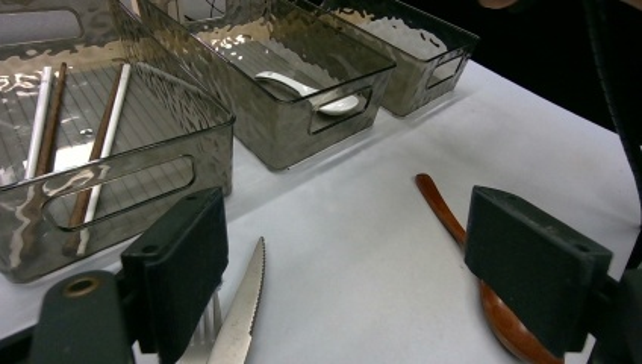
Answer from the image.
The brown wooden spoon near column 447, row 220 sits 292 mm from the camera.
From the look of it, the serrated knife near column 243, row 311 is 207 mm from the camera.
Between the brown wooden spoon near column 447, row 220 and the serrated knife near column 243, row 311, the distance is 189 mm.
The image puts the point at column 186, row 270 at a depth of 73 mm.
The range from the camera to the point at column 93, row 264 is 214 mm.
